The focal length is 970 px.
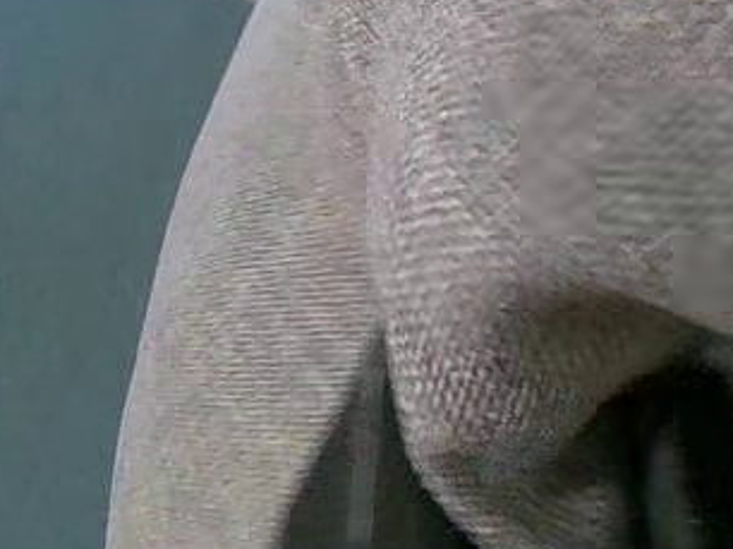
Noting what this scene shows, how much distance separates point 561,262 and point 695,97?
0.045ft

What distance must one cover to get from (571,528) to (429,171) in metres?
0.03

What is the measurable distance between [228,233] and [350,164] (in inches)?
1.18

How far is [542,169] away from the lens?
6.4 cm

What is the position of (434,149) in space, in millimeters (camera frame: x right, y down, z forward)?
(5, -9, 69)

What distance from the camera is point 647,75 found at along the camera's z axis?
6.1cm

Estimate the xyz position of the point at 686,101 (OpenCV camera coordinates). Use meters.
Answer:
(0.021, -0.011, 0.061)

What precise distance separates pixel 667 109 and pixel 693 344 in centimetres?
2.2

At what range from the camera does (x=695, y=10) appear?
0.06 meters

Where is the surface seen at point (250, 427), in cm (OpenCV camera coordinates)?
(-1.5, 2.0, 13.2)

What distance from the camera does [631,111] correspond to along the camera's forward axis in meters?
0.06

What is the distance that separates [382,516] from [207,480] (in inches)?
2.87

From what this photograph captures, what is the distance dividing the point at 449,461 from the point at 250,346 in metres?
0.07

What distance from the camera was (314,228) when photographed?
0.408 ft

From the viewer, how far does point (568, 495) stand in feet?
0.24

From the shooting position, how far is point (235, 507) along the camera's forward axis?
133 millimetres

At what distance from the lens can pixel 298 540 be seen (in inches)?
2.90

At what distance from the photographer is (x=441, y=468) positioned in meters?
0.07
